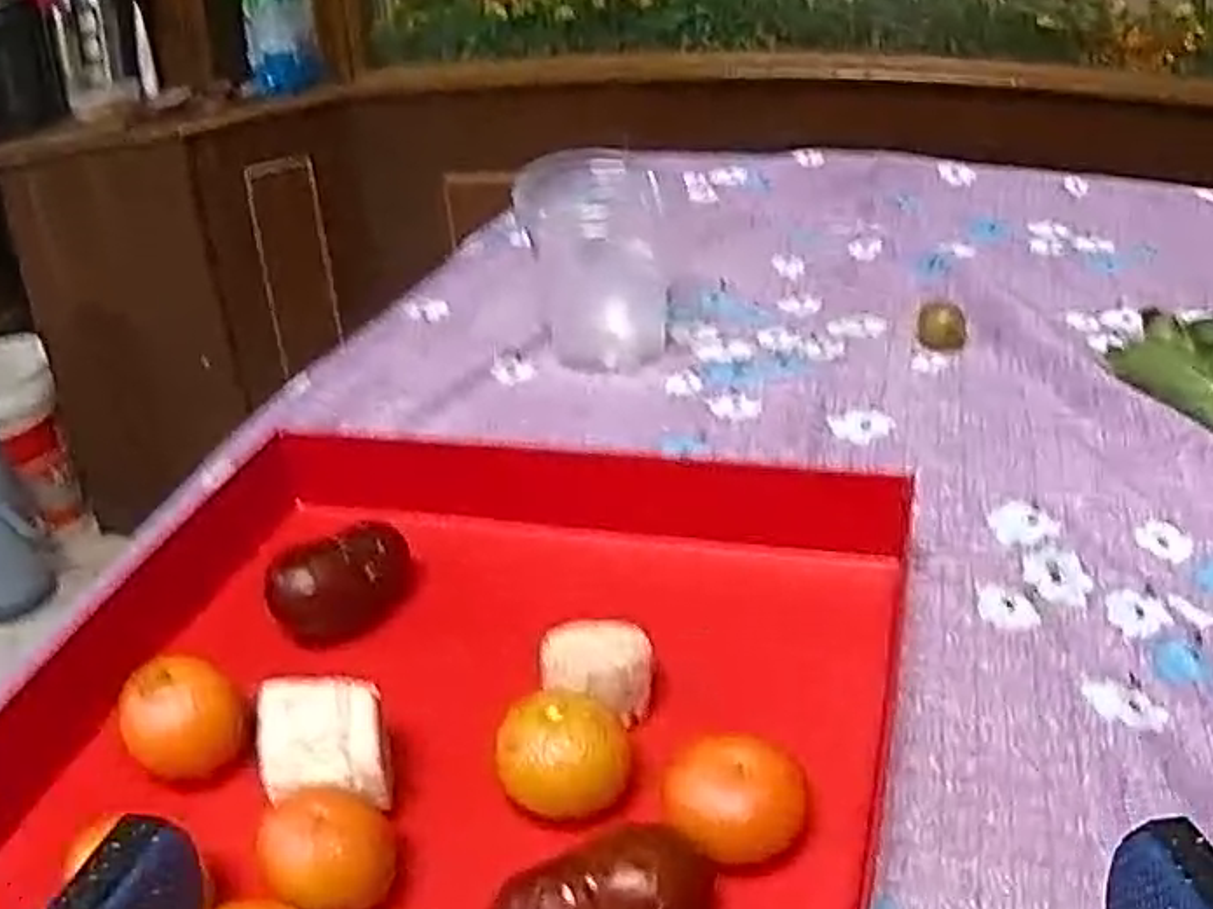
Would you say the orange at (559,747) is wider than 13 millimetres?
Yes.
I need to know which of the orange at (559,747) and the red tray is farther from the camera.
red tray
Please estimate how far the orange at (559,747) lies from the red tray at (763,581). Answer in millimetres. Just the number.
115
